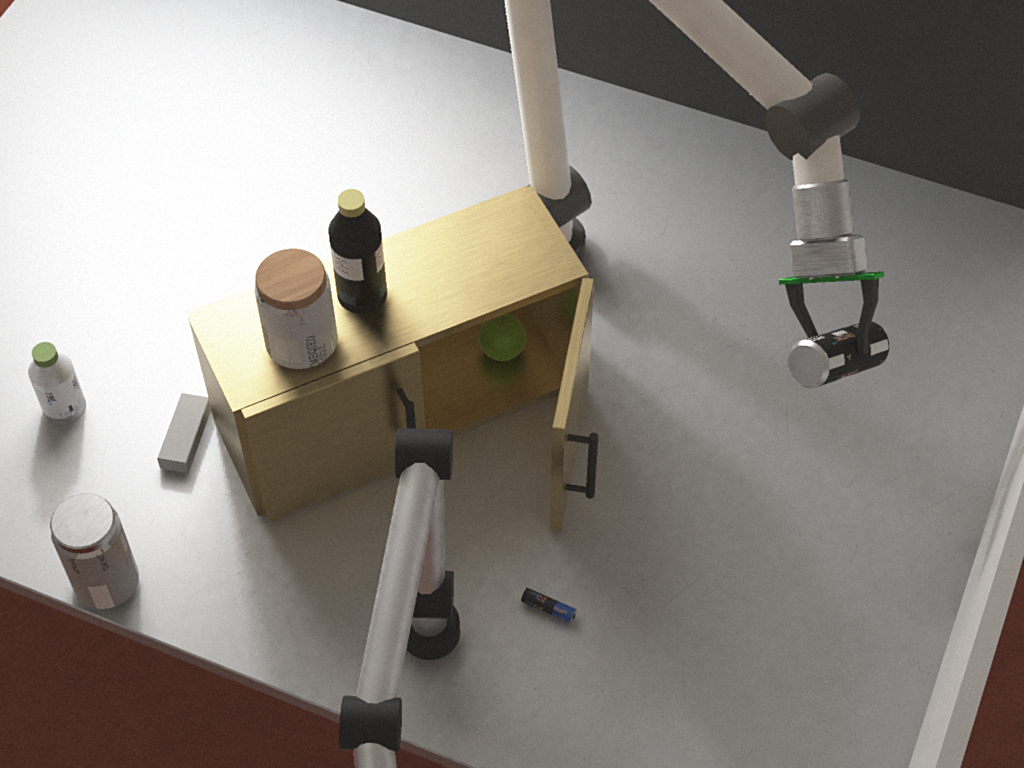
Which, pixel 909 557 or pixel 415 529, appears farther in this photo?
pixel 909 557

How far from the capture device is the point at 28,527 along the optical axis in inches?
86.43

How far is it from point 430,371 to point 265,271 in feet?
1.296

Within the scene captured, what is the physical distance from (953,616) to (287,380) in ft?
2.721

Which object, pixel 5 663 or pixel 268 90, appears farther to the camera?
pixel 5 663

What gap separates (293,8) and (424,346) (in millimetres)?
671

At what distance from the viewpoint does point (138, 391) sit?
2.308m

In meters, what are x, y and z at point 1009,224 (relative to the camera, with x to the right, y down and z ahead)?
(0.681, -0.218, 2.459)

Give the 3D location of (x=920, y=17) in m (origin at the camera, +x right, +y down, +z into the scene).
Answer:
(0.519, -0.466, 2.284)

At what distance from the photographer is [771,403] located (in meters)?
2.295

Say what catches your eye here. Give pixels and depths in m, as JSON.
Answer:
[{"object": "battery", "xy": [548, 605], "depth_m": 2.114}]

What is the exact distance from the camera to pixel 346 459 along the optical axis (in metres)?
2.165

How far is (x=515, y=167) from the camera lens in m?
2.520

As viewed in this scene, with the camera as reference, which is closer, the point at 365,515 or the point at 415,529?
the point at 415,529

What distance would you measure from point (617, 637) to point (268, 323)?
551 millimetres

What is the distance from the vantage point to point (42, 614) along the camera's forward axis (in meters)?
2.896

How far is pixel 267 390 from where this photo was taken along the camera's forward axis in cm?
202.6

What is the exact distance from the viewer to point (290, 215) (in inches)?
97.35
